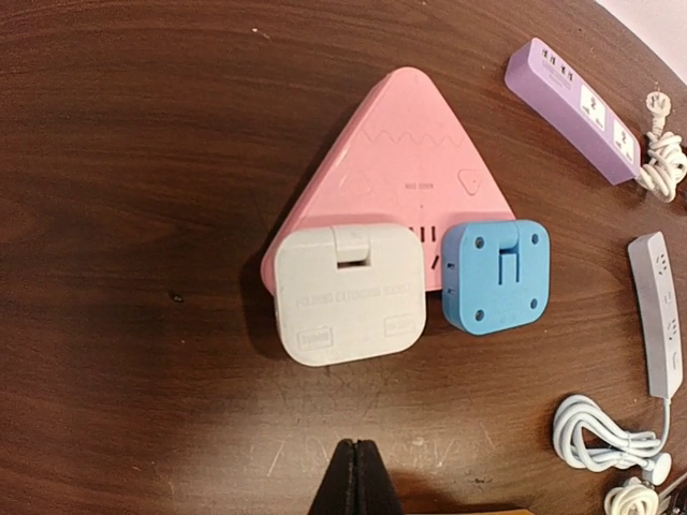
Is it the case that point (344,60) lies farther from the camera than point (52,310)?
Yep.
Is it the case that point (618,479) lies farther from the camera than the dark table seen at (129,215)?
Yep.
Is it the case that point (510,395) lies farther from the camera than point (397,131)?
Yep.
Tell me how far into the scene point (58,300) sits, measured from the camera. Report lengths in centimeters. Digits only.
14.8
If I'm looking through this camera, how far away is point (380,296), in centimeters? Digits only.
15.1
